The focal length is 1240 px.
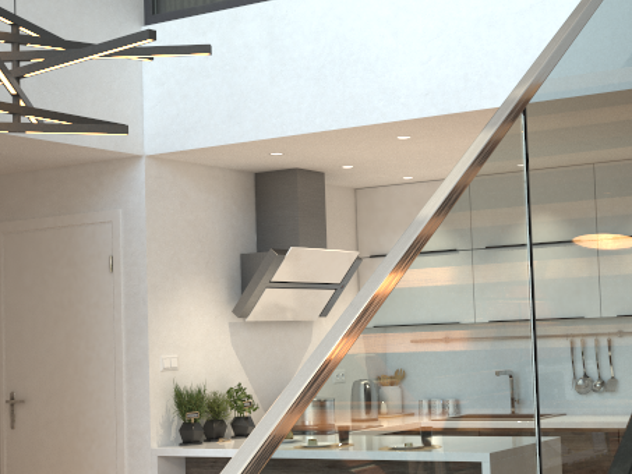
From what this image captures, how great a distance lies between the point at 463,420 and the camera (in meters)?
1.76

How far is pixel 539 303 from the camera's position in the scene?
6.59ft

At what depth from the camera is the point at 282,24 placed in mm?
6244

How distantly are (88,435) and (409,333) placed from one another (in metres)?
5.45

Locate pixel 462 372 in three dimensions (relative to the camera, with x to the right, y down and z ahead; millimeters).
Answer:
(211, 196, 1772)

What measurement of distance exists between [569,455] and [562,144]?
538 millimetres

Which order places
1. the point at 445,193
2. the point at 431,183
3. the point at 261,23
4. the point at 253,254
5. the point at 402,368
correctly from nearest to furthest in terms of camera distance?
the point at 402,368
the point at 445,193
the point at 261,23
the point at 253,254
the point at 431,183

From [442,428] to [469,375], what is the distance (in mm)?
111

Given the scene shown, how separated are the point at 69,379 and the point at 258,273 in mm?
1187

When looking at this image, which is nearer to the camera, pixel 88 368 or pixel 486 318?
pixel 486 318

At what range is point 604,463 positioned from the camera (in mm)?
2197

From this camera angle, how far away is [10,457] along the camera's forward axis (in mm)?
7172

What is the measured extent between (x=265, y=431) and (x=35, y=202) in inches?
236

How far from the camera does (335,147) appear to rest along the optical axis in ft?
21.6

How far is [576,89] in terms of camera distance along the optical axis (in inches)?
87.1

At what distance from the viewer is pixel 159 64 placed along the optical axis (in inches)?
263

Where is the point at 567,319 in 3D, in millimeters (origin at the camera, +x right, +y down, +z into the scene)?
(432, 143, 2101)

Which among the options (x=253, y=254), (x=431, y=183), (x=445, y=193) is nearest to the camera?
(x=445, y=193)

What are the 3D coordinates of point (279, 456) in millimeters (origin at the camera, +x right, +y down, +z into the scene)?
(-40, 247, 1398)

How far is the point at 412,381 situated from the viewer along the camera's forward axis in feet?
5.42

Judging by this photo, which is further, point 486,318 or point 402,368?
point 486,318

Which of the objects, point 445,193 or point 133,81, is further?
point 133,81

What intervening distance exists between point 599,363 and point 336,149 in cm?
454
